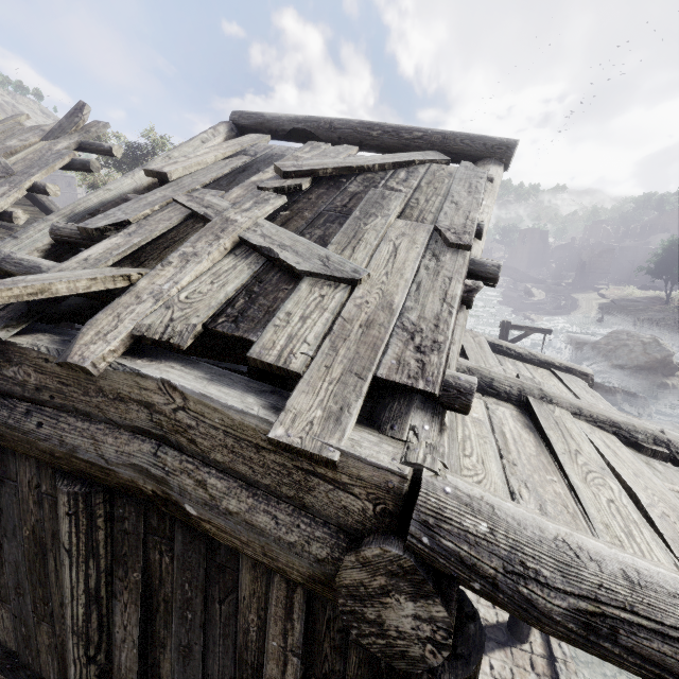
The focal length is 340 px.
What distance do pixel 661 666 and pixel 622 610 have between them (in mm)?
222

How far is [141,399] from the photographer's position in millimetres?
2055

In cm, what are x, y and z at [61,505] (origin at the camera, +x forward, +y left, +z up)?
(224, 184, -110)

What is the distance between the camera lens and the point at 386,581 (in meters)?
1.55

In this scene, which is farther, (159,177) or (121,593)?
(159,177)

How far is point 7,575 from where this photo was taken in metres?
2.79

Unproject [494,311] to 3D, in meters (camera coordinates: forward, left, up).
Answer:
(44.97, -20.59, 3.72)

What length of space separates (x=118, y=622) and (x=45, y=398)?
5.35ft

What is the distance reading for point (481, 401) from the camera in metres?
3.20

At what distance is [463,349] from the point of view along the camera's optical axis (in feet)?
14.5

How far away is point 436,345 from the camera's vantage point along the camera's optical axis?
216 cm

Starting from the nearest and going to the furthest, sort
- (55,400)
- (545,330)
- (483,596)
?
(483,596)
(55,400)
(545,330)

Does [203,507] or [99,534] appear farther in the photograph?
[99,534]

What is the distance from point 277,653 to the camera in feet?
6.44

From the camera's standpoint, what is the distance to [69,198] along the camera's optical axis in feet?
205

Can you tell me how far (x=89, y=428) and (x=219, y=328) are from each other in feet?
3.35

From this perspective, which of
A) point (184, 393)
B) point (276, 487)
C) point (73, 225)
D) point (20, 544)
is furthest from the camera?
point (73, 225)

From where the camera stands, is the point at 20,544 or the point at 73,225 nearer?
the point at 20,544

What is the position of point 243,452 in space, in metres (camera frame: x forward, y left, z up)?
(1.86, 0.52, -0.62)

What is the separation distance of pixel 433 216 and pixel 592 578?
310 centimetres

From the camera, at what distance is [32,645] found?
2.91 meters

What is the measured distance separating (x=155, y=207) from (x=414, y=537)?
12.5 ft

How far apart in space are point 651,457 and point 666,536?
1486 mm
